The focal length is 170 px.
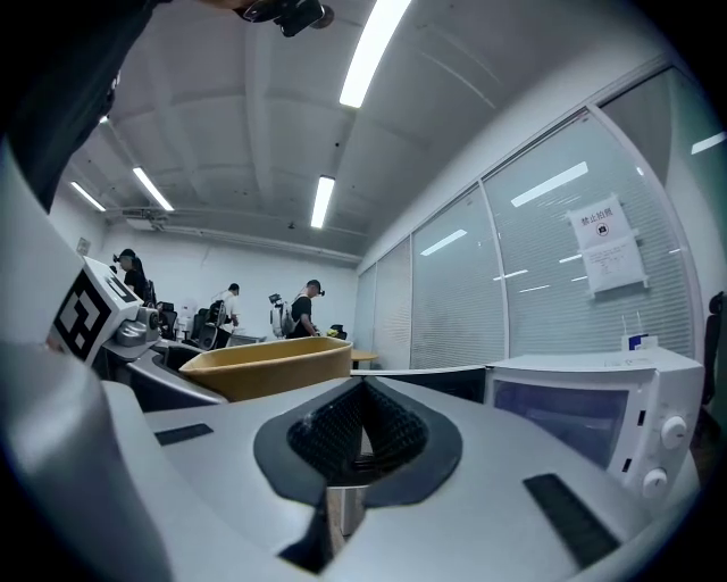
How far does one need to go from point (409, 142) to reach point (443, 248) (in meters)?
1.671

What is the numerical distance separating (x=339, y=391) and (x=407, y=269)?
6.830ft

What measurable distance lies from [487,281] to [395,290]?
50.39 inches

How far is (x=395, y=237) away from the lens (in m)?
2.456

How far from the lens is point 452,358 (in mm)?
1244

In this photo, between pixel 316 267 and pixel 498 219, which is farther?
pixel 316 267

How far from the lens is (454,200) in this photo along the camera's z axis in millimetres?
1430

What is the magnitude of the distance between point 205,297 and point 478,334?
440.5cm

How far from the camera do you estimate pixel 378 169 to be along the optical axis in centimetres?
239.6

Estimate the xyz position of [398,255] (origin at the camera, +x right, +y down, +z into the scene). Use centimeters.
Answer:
(45.7, -50.7, 233.0)

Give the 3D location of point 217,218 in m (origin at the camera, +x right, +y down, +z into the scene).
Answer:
(-3.375, -1.667, 3.037)

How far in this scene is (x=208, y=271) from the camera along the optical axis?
2858mm

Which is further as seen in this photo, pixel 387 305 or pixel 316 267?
pixel 316 267

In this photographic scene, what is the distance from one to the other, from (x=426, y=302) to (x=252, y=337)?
3.126 metres

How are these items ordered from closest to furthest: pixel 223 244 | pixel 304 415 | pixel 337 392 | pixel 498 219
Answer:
pixel 304 415 < pixel 337 392 < pixel 498 219 < pixel 223 244

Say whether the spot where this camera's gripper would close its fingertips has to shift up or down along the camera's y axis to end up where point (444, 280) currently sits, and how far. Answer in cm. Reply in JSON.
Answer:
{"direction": "up", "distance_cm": 15.7}

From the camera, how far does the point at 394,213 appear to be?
2.613 meters

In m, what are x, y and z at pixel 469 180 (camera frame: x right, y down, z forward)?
(0.947, -1.012, 1.256)

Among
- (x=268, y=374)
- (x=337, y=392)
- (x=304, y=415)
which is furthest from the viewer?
(x=268, y=374)

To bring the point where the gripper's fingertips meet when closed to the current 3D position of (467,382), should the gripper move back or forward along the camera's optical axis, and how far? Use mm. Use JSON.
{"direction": "forward", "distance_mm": 188}

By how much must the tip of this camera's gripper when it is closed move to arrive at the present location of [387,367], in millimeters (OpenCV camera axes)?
(305, 945, 2028)

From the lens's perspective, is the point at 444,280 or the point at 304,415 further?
the point at 444,280

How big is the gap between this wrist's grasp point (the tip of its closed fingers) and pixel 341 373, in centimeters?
5.7

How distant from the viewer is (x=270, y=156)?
2.170 meters

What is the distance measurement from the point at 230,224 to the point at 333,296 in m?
2.905

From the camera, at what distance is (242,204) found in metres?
3.127

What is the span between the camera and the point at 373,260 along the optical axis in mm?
3136
